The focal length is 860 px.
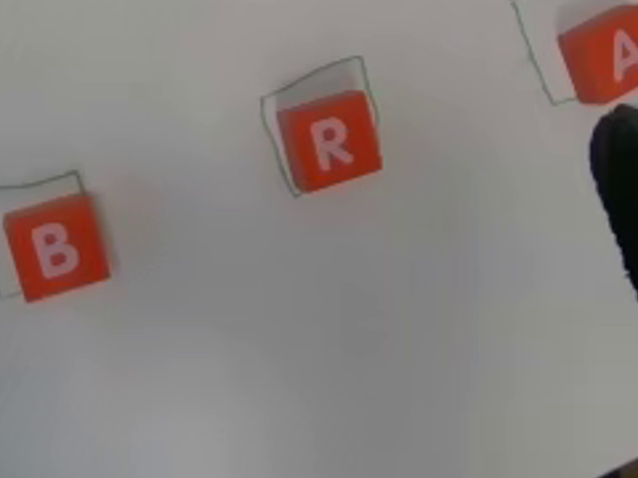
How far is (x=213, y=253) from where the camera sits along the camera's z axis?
1.022 ft

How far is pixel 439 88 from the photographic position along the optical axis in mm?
330

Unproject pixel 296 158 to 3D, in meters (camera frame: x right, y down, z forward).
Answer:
(-0.009, -0.029, 0.304)

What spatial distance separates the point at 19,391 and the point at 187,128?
110 mm

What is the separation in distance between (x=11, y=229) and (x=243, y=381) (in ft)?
0.346

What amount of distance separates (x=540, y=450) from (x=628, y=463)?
1.85 inches

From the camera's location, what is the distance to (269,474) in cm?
33.6

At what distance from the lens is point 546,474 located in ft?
1.250

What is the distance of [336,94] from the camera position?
31.3 cm

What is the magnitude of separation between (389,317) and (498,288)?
4.7 cm

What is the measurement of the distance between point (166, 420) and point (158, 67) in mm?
129

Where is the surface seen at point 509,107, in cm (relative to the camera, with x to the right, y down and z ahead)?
(7.2, -5.2, 34.2)

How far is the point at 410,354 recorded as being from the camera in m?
0.348

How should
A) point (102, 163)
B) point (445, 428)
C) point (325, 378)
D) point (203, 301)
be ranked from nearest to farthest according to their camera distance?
point (102, 163) → point (203, 301) → point (325, 378) → point (445, 428)

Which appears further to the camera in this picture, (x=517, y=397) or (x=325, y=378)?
(x=517, y=397)

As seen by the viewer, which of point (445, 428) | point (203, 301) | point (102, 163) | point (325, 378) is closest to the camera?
point (102, 163)

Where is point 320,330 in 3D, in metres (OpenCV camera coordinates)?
(-0.001, 0.034, 0.332)

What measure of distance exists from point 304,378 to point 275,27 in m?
0.132

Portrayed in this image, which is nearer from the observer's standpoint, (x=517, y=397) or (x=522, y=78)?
(x=522, y=78)

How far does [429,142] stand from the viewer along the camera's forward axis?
0.333m

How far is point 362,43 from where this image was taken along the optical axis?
316mm

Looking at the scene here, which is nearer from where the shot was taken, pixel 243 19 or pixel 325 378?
pixel 243 19

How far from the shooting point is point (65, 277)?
28.0 cm
